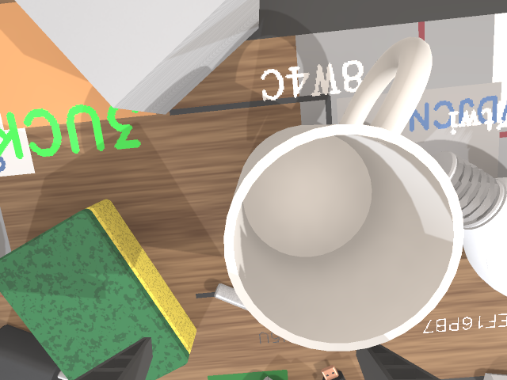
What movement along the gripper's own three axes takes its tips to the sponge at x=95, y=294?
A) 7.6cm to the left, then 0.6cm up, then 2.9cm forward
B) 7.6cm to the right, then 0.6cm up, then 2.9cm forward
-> A
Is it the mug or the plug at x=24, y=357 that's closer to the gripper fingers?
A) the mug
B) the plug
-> A
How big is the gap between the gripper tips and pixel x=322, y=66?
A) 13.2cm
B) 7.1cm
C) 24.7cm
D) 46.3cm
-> A
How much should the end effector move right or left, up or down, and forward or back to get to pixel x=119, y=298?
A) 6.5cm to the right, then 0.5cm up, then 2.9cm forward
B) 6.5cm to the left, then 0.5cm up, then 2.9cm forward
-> B
